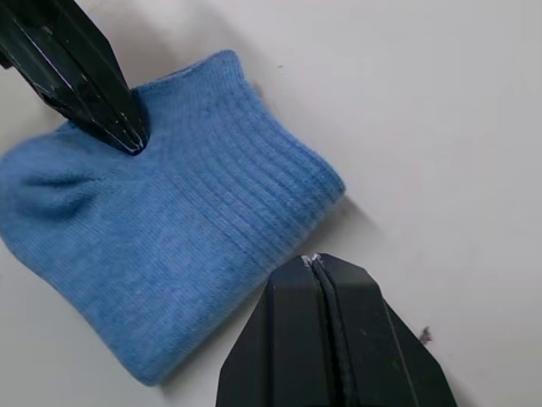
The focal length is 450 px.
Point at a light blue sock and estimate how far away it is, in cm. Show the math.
Location: (155, 241)
Endpoints: (59, 292), (257, 96)
Size in the image = √((257 − 59)² + (292 − 96)²) = 279 px
Real size ≈ 9.1 cm
Distance from the camera = focal length × real size ÷ size in the image = 450 × 9.1 ÷ 279 = 14.7 cm
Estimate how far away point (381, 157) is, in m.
0.15
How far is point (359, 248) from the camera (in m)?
0.14
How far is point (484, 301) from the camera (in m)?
0.12
